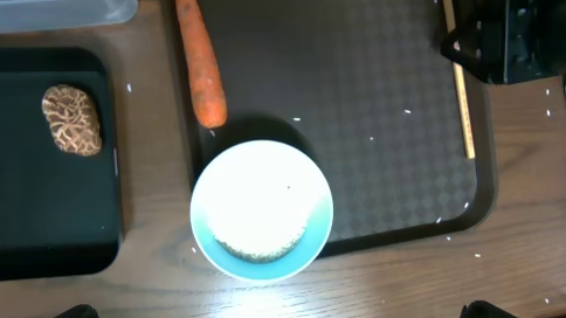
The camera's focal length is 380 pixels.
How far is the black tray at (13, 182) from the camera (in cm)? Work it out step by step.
Actual size ≈ 20.5 cm
Opposite edges: (13, 48), (13, 278)
Size in the image = 278 − 48 = 230 px
Depth = focal length × actual size / size in the image = 380 × 20.5 / 230 = 33.9 cm
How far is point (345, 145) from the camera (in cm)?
37.3
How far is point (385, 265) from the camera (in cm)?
38.8
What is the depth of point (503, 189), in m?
0.402
